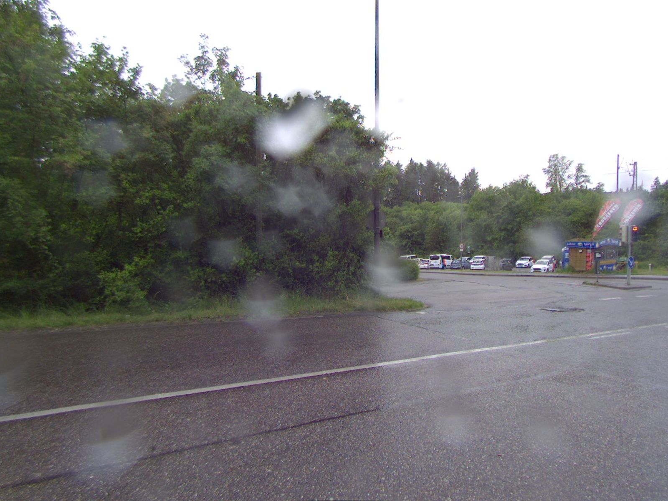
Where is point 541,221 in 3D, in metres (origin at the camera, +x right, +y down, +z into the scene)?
(30.41, -4.05, 59.40)

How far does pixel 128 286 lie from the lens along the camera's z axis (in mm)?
8816

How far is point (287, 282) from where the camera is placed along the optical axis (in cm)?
1162

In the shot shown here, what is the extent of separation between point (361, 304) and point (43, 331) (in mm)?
6647

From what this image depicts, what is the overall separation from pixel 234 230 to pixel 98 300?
3581 mm

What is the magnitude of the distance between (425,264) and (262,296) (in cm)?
4603

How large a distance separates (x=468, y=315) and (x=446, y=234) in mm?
64357

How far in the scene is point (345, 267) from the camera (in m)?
12.8

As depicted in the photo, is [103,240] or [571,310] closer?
[103,240]

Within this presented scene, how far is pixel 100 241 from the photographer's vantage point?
9638 millimetres

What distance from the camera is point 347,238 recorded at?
1154 centimetres

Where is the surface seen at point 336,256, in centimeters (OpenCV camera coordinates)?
(7, 16, 1196)

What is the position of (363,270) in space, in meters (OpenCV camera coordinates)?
(0.90, 0.59, 12.55)

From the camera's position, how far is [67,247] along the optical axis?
9726 mm

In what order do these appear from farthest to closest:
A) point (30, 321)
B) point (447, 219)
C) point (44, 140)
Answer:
point (447, 219) → point (44, 140) → point (30, 321)

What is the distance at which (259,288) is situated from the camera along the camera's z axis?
10.8 m

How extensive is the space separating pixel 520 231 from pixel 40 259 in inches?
2418

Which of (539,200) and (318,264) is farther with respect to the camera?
(539,200)

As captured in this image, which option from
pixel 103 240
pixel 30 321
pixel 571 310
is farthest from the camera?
pixel 571 310

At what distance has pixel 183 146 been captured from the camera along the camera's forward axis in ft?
33.2

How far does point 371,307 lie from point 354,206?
8.48 feet

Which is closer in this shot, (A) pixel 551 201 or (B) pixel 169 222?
(B) pixel 169 222

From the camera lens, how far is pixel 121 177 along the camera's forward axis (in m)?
8.76
